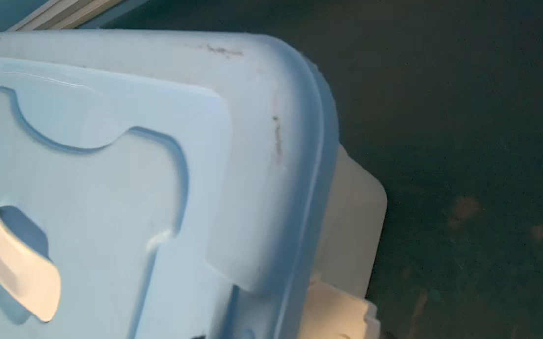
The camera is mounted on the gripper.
If you measured straight from the spot at pixel (216, 227) to the spot at pixel (384, 21) with a ruler, what would you get? Answer in meters. Digits only.
0.240
Let me know the depth of the spot at pixel (176, 270). Answer in meters. Digits only.
0.113
I'd like the distance from the camera to the spot at pixel (395, 299). Answer in meters. Digits only.
0.235
Between the spot at pixel (35, 127) and the spot at pixel (318, 79), which is nearer the lens?
spot at pixel (318, 79)
The spot at pixel (15, 153) or the spot at pixel (384, 21), farther from camera?
spot at pixel (384, 21)
